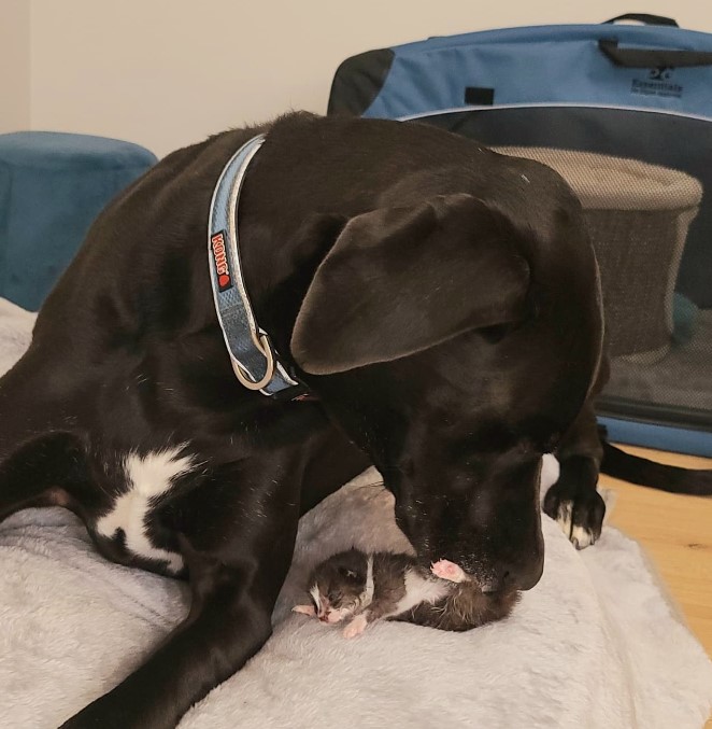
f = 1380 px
Q: depth from camera for the kitten at x=400, y=592
[A] 47.7cm
[B] 14.0cm
[C] 88.2cm
[D] 25.8cm
A: C
